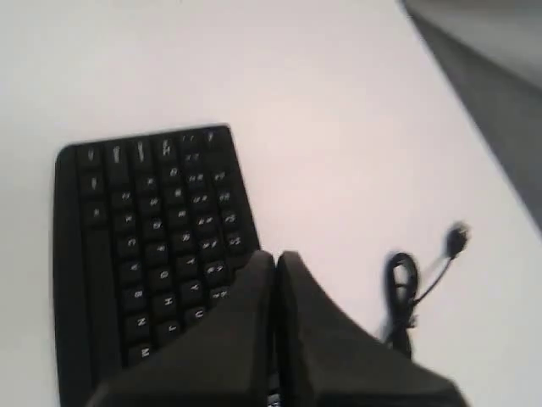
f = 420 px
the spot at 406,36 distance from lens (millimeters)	504
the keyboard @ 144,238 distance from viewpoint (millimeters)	310
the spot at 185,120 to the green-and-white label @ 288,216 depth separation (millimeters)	Green-and-white label not visible
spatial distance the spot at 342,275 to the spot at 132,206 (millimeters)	178
